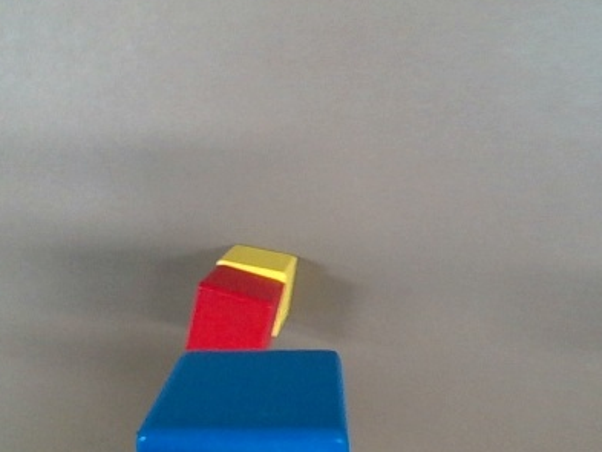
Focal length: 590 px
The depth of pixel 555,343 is 17.3 in.
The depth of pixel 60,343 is 19.9 in.
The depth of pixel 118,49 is 17.5 in.
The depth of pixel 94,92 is 17.9 in.
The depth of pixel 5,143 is 18.7 in.
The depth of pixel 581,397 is 17.5 in.
